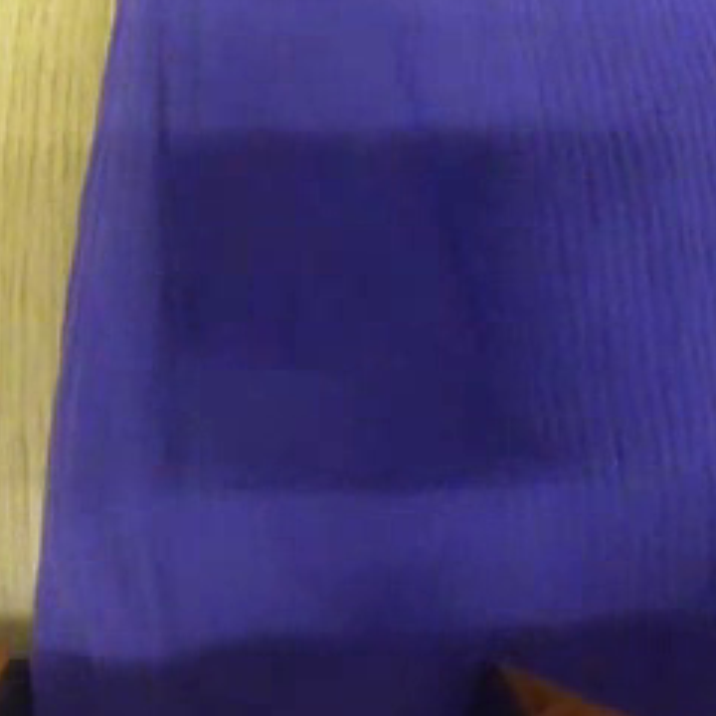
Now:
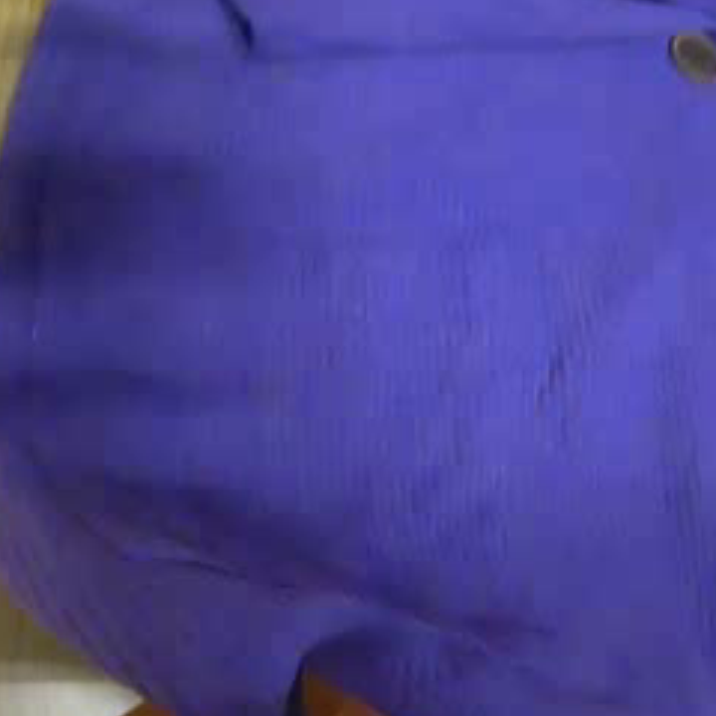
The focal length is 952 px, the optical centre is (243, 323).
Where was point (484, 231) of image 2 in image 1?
out of view
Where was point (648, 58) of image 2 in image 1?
out of view
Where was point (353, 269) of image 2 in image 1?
out of view
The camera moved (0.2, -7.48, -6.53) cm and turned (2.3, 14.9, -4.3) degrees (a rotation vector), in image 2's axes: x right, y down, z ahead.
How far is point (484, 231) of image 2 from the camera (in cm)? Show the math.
In image 1: out of view, so can't triangulate
Estimated depth ≈ 26.5 cm
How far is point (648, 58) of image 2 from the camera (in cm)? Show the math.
In image 1: out of view, so can't triangulate
Estimated depth ≈ 30.1 cm
